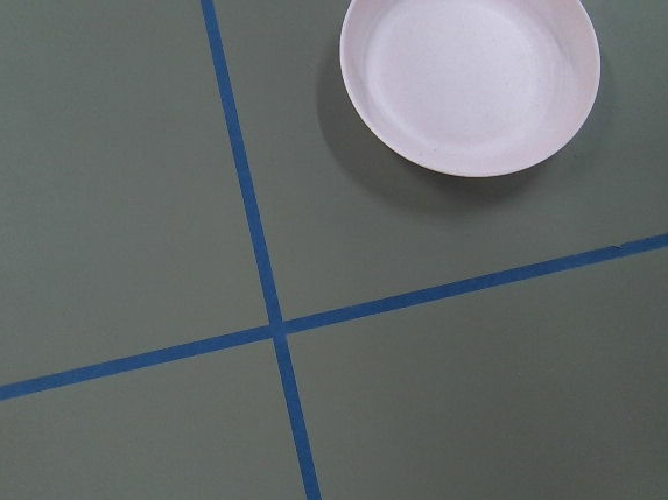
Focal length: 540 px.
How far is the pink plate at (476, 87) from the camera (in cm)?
41.0
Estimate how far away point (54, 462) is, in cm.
38.8
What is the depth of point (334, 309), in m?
0.41
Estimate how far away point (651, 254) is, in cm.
41.8
